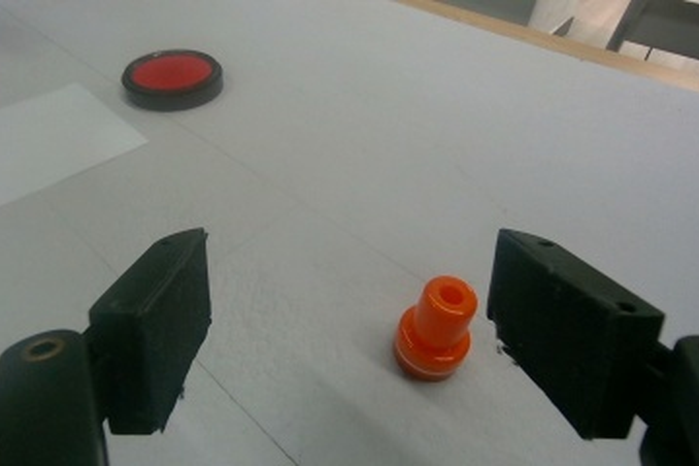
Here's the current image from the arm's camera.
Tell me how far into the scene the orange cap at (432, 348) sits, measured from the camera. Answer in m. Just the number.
0.148
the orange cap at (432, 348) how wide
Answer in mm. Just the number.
24
